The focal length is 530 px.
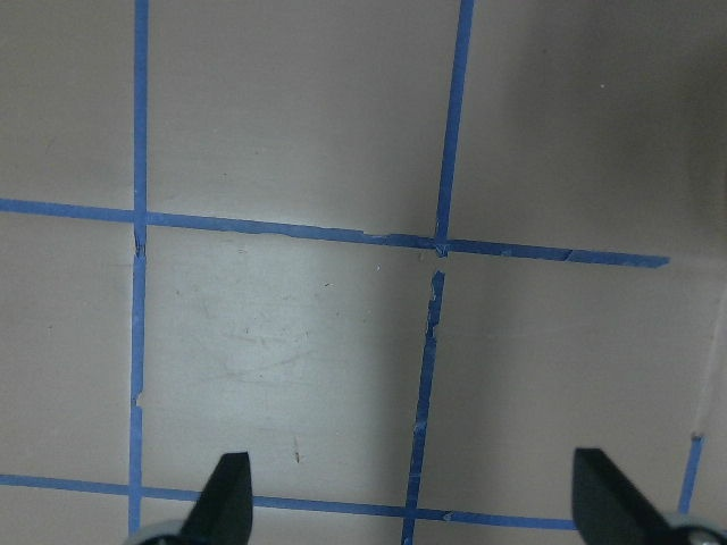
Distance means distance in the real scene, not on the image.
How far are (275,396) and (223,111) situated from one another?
235mm

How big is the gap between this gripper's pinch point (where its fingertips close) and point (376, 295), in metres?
0.274

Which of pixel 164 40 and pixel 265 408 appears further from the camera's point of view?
pixel 265 408

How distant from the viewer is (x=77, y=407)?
0.447 meters

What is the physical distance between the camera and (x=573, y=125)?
408 millimetres

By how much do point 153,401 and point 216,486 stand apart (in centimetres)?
35.6

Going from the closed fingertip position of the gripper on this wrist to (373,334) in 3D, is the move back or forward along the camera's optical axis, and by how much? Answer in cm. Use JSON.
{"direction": "forward", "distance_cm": 27.6}

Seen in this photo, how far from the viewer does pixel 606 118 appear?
40.7 cm

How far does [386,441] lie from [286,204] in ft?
0.713

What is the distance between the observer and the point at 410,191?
416 mm

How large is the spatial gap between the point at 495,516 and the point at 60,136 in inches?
18.89

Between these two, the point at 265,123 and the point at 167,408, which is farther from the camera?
the point at 167,408

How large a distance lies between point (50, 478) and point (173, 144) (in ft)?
1.018

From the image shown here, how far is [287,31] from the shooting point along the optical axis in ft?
1.296

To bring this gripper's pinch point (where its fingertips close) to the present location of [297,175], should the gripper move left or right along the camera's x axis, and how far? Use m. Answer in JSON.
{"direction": "left", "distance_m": 0.067}

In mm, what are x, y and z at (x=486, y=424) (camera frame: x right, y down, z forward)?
(103, 128, 451)

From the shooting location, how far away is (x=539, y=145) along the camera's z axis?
0.410m

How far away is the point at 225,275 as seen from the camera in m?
0.427

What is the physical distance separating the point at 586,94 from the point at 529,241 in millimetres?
119

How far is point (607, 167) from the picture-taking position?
1.357 ft

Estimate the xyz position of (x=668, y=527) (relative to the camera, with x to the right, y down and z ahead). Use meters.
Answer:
(0.063, 0.053, 0.110)

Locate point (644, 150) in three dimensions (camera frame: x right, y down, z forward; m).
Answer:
(0.217, -0.097, 0.411)

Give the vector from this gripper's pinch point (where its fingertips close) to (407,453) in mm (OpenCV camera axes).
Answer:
(23, 97, 295)

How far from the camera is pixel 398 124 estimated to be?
407mm

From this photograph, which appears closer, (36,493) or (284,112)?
(284,112)
